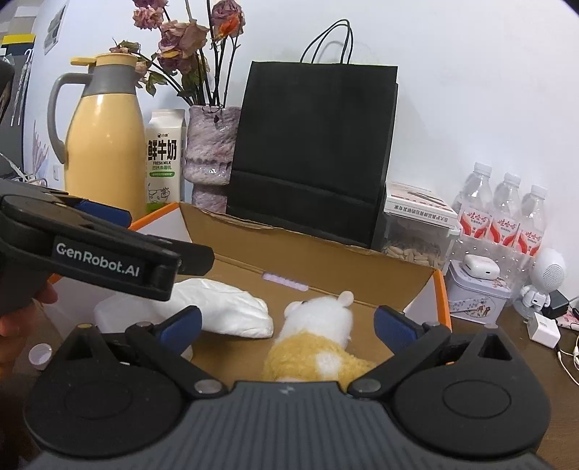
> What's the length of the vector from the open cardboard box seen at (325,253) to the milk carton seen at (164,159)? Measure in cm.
about 36.0 cm
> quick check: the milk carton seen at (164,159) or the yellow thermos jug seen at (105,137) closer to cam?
the yellow thermos jug
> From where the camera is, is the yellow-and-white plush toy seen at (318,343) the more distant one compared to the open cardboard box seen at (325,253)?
no
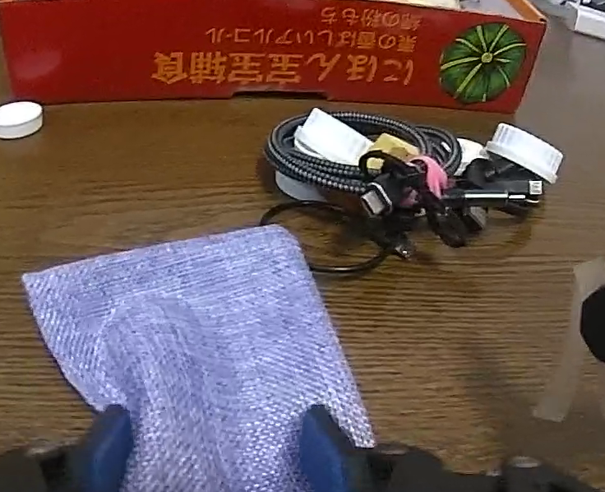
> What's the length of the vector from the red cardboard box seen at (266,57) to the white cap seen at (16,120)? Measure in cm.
about 14.3 cm
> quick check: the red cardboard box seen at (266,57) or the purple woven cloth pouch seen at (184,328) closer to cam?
the purple woven cloth pouch
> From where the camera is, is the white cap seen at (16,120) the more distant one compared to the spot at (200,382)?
yes
